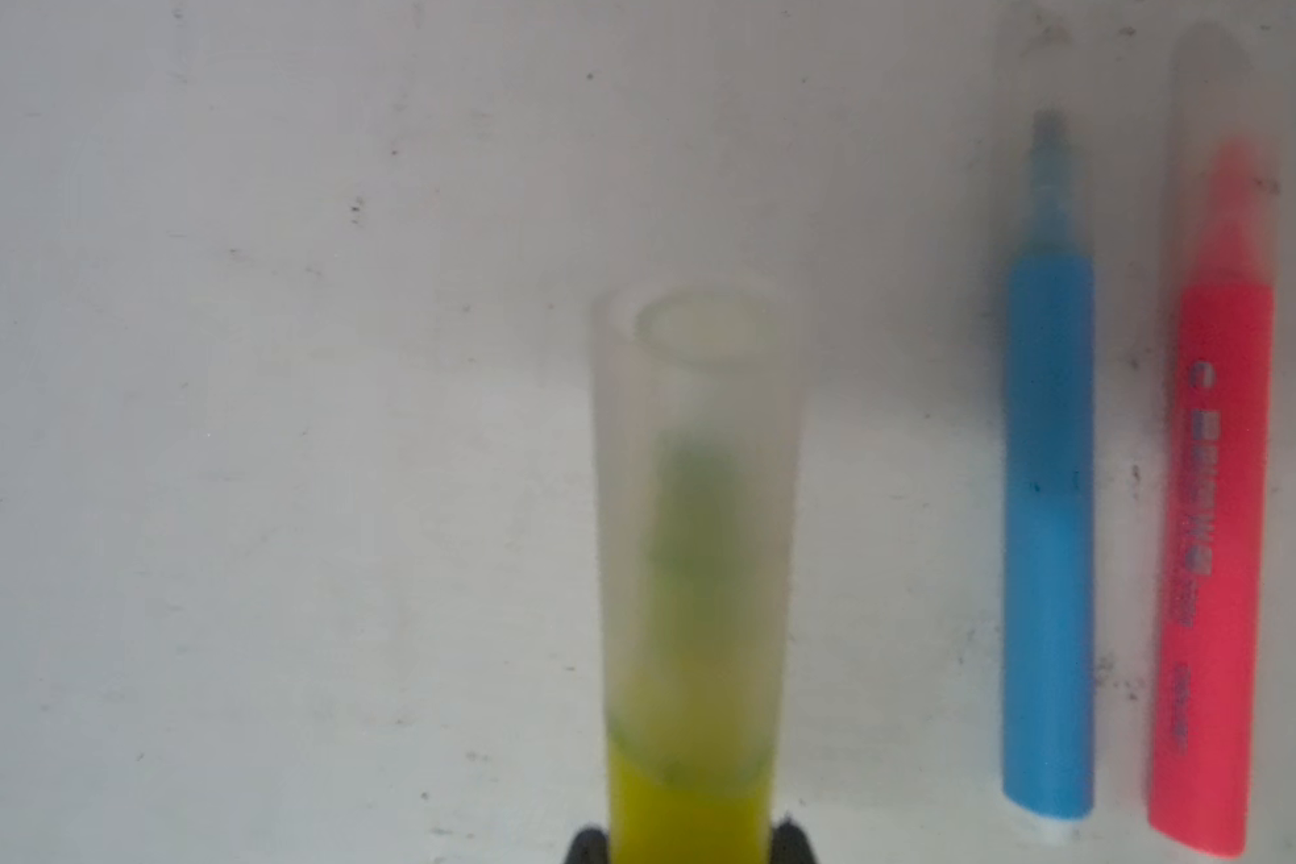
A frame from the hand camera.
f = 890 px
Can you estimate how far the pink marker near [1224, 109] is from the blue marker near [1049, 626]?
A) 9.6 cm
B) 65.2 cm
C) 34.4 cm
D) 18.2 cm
A
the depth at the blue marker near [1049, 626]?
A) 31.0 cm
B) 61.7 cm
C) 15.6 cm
C
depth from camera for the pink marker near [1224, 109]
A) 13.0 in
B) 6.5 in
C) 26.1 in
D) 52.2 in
B
